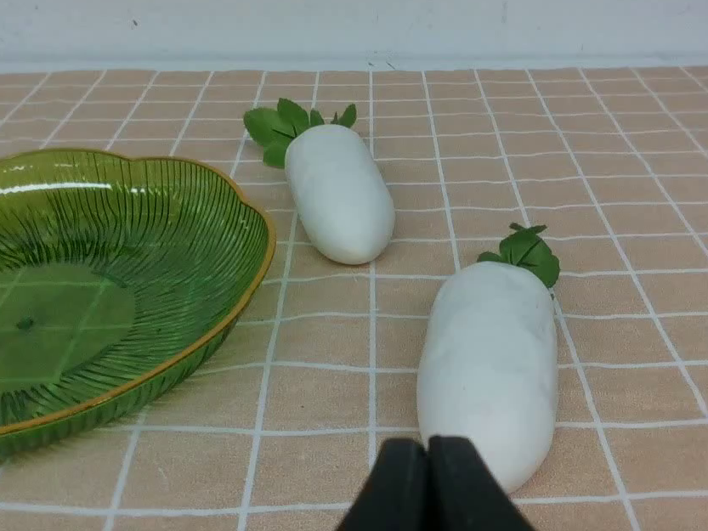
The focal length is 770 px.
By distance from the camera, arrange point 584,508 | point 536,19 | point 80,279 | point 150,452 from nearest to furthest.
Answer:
point 584,508 → point 150,452 → point 80,279 → point 536,19

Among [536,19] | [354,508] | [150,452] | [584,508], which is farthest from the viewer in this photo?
[536,19]

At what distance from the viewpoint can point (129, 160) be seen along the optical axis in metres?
0.466

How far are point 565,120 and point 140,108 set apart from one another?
0.341 m

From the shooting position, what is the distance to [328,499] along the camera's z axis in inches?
11.52

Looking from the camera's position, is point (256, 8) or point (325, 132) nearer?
point (325, 132)

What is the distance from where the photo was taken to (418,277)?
42.0cm

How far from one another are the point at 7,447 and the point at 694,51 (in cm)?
67.8

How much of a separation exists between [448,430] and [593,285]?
172mm

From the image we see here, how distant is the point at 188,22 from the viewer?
0.725 m

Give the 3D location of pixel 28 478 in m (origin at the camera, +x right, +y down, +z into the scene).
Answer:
(-0.126, 0.083, 0.307)

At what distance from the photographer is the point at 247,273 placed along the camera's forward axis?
0.382 m

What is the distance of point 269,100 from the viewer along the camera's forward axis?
0.654 m

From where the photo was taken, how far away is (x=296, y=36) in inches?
28.73

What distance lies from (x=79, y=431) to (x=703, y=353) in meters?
0.279

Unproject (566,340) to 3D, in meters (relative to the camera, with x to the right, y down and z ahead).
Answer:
(0.104, 0.037, 0.370)

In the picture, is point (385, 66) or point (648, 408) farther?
point (385, 66)

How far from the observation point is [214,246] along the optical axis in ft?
1.420

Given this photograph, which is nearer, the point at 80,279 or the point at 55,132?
the point at 80,279

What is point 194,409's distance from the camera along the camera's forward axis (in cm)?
33.6

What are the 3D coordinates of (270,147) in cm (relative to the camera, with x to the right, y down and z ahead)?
(-5.7, -8.1, 53.7)

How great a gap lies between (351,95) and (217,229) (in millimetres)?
268

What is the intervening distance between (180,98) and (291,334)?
0.350 metres
